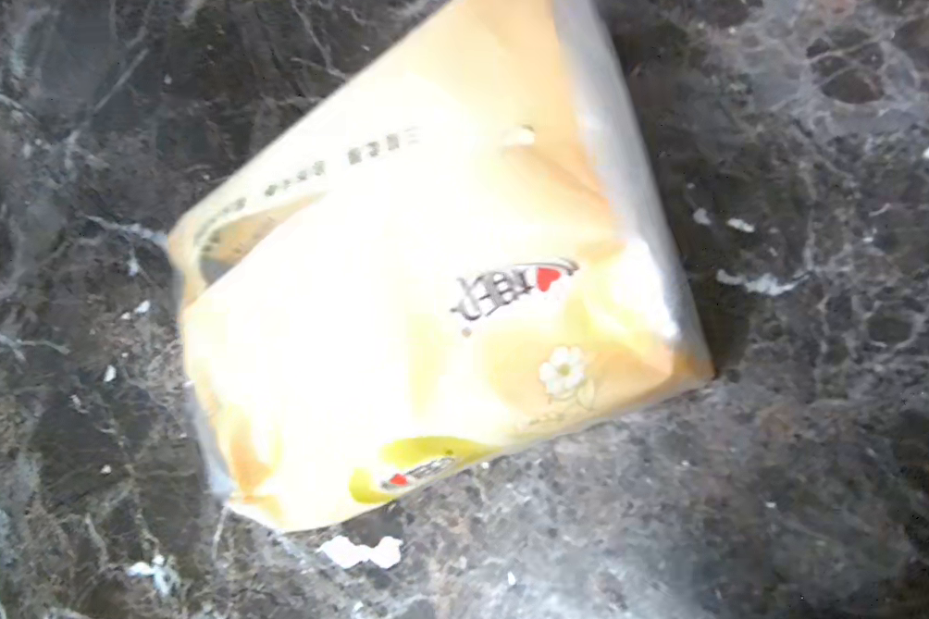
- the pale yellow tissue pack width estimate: 80 millimeters
